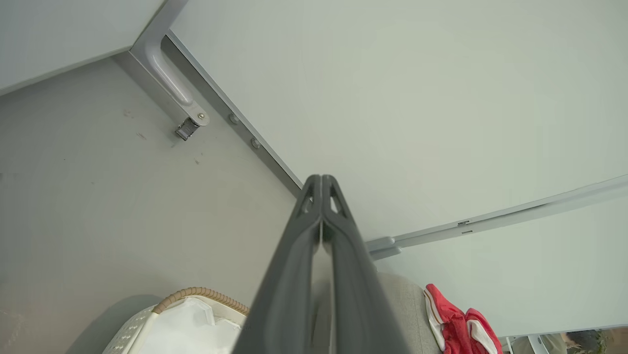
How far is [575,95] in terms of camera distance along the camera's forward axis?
19.20 inches

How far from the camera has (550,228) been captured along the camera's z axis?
2.426 feet

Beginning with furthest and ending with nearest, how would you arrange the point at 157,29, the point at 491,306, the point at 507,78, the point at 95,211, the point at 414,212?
the point at 491,306 → the point at 414,212 → the point at 507,78 → the point at 157,29 → the point at 95,211

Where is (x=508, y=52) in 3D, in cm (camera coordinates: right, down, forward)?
(39.6, -23.9, 46.9)

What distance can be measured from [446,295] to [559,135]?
846 mm

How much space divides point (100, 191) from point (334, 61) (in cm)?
53.4

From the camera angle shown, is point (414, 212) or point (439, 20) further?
point (414, 212)

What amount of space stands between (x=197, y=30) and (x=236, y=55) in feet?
0.34

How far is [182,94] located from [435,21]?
0.55 metres

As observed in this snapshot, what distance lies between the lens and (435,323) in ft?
1.78

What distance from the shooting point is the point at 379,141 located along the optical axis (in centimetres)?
65.9

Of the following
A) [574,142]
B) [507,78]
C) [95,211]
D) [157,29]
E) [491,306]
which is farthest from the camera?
[491,306]

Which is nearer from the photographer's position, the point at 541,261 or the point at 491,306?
the point at 541,261

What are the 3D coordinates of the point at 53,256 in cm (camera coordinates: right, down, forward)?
(-38.6, 13.0, 33.1)

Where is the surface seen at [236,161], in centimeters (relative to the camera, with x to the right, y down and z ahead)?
(-22.9, -2.5, 70.7)

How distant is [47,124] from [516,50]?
2.876 ft

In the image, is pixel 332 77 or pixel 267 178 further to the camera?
pixel 267 178

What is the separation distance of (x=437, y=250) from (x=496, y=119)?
54.8 cm

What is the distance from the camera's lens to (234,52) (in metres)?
0.57

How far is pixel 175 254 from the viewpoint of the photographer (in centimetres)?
47.7

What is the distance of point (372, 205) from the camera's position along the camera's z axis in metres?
0.81

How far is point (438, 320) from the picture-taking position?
1.771 feet

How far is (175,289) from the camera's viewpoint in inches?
17.85
